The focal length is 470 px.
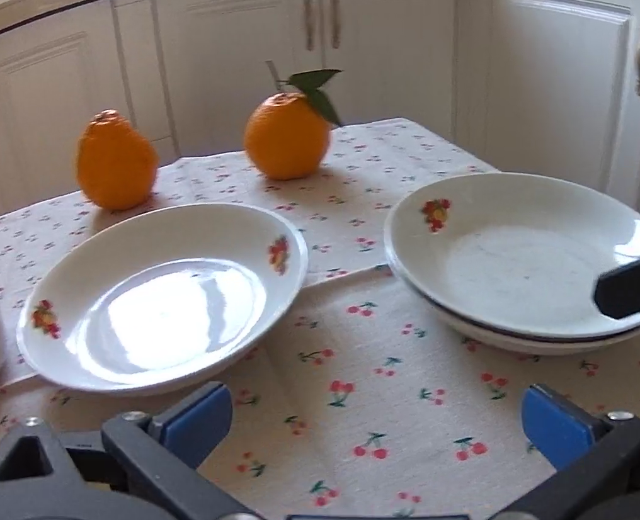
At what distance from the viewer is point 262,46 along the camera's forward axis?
3.265 ft

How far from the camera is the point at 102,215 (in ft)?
1.375

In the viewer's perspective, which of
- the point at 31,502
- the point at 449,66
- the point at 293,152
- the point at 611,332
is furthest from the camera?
the point at 449,66

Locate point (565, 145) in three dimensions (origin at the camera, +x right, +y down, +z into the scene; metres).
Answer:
(0.516, -0.251, 0.884)

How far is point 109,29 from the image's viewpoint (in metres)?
0.852

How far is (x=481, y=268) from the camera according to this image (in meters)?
0.283

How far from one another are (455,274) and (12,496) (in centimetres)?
26.6

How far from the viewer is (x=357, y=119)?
1.170 m

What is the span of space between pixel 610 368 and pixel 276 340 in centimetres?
18.4

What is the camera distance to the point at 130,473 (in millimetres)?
79

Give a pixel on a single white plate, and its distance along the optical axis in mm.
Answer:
[162, 308], 287 mm

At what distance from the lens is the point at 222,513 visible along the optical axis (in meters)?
0.063

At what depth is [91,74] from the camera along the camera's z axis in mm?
888

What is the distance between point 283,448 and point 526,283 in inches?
6.76

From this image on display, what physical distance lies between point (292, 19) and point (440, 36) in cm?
40.4

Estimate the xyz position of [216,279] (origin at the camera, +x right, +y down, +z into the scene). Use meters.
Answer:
(-0.069, 0.013, 0.305)

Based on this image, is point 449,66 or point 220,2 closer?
point 220,2

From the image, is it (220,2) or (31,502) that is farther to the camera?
(220,2)
